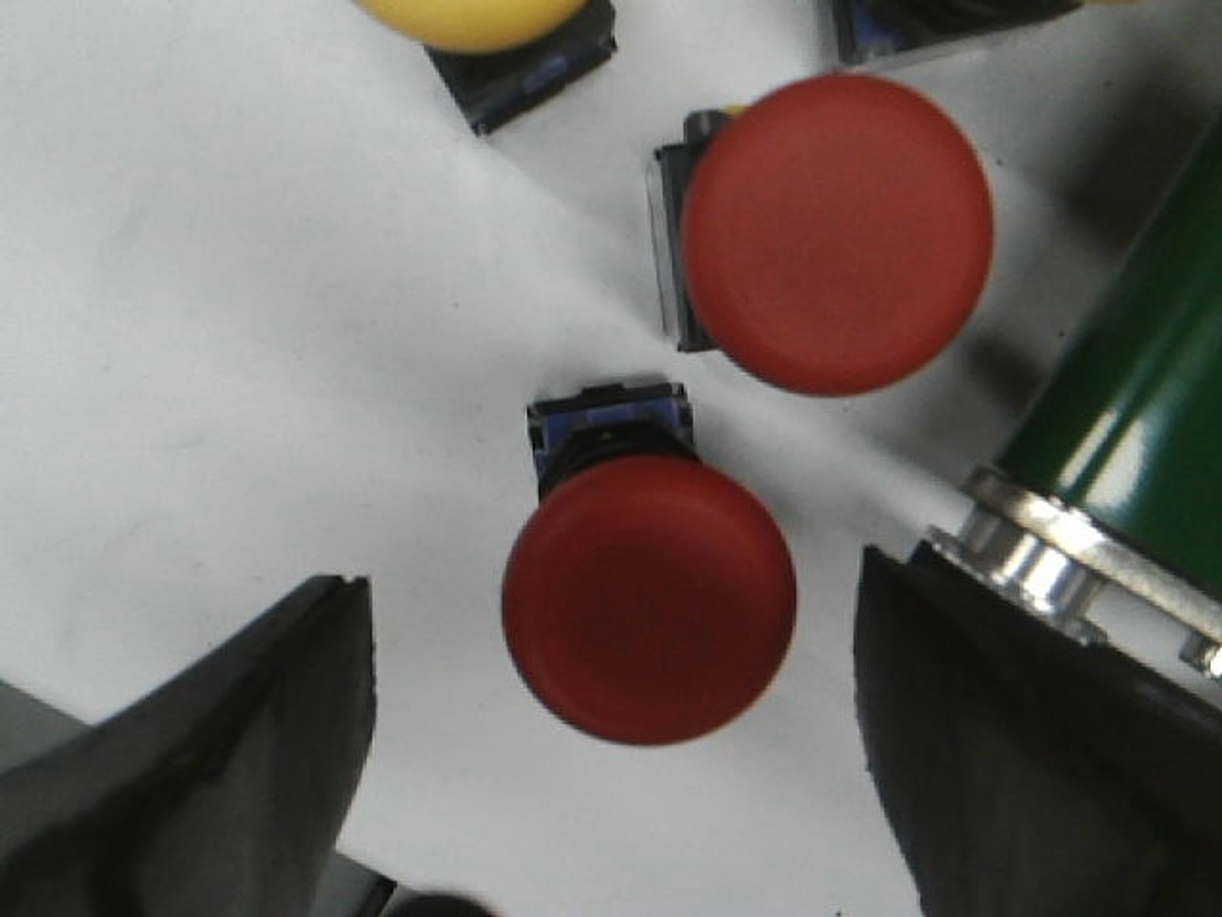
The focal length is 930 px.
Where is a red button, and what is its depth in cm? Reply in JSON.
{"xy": [652, 597], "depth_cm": 11.9}
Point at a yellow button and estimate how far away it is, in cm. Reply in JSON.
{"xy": [482, 37], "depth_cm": 10.8}
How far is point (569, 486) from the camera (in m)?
0.120
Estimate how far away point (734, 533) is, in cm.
11.8
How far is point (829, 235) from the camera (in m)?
0.113
